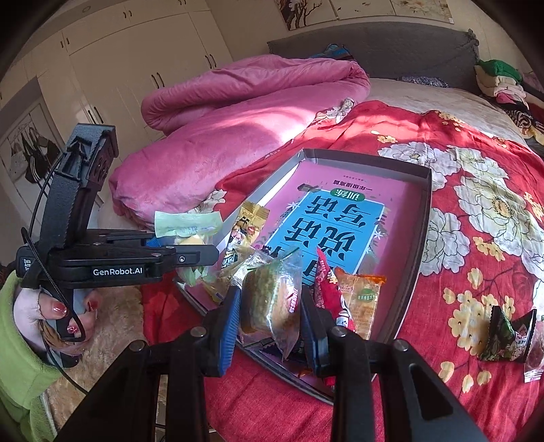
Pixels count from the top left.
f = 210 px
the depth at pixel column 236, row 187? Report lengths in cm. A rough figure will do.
38 cm
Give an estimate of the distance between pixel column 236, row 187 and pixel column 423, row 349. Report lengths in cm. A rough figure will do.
38 cm
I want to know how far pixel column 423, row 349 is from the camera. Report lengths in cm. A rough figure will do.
12 cm
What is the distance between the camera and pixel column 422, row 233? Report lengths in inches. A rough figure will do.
7 in
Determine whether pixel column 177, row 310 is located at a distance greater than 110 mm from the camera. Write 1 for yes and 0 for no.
1
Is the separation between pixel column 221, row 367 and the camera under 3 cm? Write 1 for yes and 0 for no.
0
